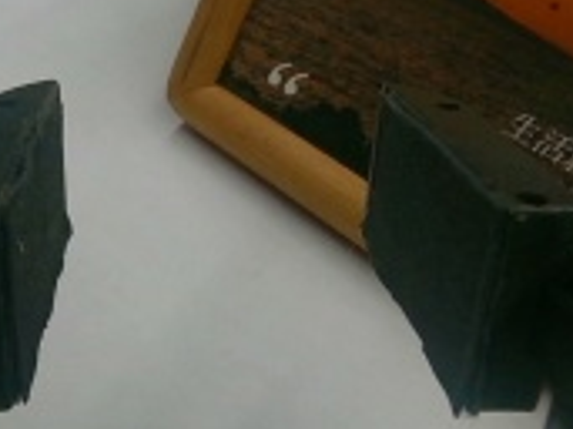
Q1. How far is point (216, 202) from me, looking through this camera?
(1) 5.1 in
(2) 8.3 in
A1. 2

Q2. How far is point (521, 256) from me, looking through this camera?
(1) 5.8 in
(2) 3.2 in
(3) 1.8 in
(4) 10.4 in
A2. 2

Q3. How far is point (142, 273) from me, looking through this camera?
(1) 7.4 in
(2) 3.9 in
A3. 1

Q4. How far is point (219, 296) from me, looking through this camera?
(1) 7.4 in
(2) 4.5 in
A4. 1

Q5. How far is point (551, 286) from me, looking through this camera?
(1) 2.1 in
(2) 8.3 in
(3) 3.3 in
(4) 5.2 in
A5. 3

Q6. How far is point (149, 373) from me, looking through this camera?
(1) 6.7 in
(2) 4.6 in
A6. 1

